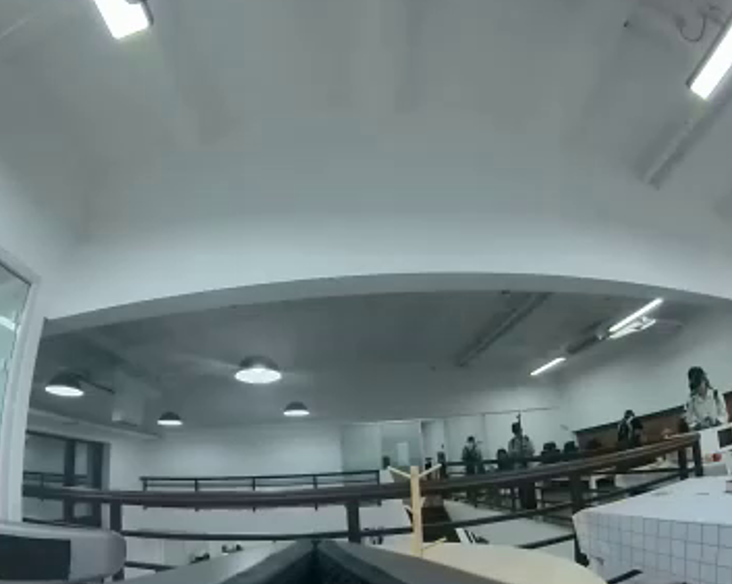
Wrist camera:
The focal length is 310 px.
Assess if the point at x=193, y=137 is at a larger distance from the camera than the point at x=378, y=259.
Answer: Yes.
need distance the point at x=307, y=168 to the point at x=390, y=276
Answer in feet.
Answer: 3.5 feet.
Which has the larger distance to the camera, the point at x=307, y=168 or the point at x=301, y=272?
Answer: The point at x=307, y=168.
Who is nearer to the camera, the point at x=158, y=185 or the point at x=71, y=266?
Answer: The point at x=71, y=266.
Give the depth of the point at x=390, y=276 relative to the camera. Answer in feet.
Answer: 6.2 feet.
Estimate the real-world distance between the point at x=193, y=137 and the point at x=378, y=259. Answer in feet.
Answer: 6.1 feet.
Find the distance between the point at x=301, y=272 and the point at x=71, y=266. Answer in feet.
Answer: 5.8 feet.
